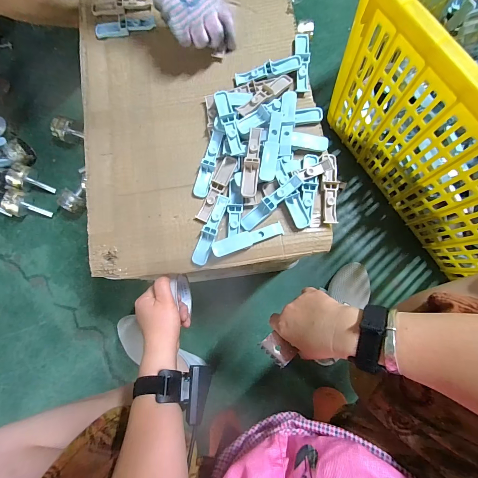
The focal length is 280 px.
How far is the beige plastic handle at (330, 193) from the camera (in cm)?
39.6
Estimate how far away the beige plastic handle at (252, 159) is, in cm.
38.6
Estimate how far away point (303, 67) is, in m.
0.42
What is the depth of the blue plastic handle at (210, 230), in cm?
39.4
